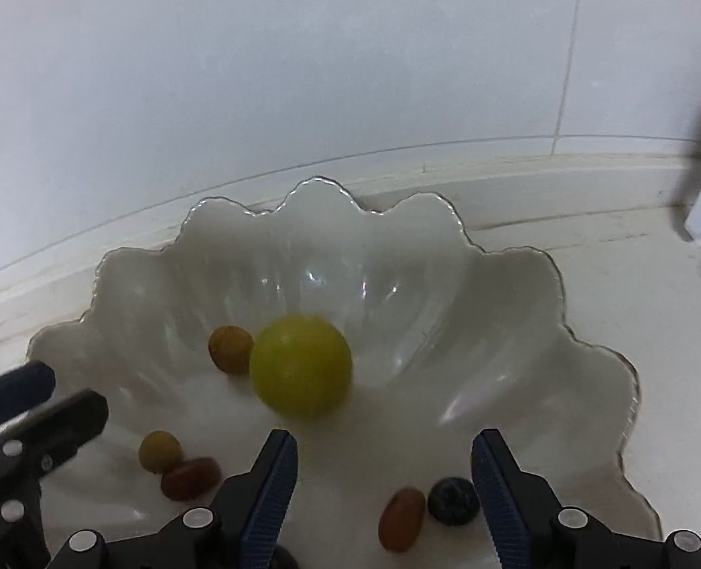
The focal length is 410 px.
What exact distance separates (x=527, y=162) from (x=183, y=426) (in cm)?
26.7

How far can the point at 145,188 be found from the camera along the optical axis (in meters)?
0.233

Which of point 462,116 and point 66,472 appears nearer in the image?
point 66,472

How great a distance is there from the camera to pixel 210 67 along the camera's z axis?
0.613 ft

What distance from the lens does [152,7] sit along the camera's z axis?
15.3cm

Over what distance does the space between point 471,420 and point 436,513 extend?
4.6 cm

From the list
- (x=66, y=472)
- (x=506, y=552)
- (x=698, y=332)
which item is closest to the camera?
(x=506, y=552)

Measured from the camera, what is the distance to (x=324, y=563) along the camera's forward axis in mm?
149

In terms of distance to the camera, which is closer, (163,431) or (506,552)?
(506,552)

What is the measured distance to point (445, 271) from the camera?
7.64 inches

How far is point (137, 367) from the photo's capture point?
0.204 meters

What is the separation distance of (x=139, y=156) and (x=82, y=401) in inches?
6.11

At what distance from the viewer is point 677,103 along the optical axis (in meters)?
0.219

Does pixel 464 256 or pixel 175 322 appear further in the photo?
pixel 175 322

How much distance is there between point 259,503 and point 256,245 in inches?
6.29

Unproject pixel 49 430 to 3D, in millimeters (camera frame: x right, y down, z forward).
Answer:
(-97, 43, 100)

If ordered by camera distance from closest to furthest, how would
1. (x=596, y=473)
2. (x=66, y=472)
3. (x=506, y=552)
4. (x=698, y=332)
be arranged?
(x=506, y=552) → (x=596, y=473) → (x=66, y=472) → (x=698, y=332)

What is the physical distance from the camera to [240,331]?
0.210 metres

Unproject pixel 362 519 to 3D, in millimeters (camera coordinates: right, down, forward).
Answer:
(4, 102, 161)

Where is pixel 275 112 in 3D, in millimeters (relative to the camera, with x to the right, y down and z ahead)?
(-43, -96, 215)

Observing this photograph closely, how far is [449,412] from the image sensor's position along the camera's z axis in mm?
183

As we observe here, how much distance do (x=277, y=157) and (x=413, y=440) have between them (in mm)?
175

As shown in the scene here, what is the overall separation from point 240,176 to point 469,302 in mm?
154
